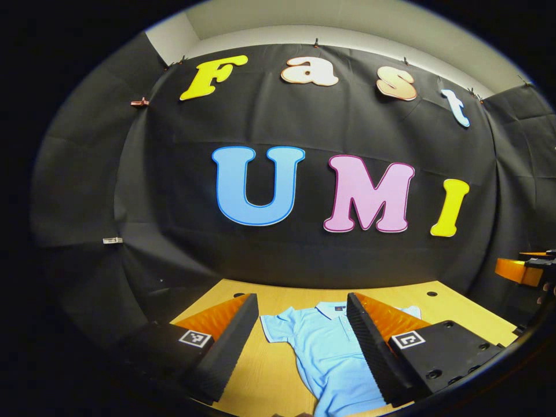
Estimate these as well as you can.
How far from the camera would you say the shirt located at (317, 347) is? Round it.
approximately 33 cm

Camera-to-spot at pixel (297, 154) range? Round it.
approximately 62 cm

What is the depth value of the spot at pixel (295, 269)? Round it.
approximately 69 cm

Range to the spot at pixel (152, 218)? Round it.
approximately 66 cm

